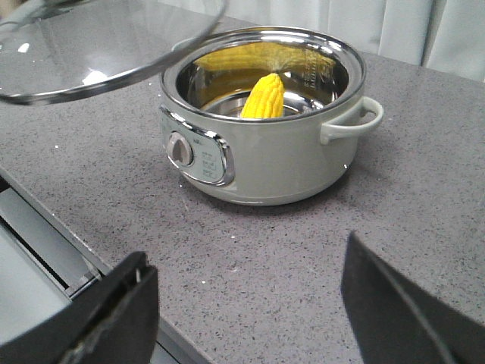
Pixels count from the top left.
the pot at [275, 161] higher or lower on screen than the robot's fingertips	higher
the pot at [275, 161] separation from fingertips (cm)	26.8
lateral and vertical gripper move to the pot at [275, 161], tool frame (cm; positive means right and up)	[3.1, -5.1]
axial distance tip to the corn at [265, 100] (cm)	36.8
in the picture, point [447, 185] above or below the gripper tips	above
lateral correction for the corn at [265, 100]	right
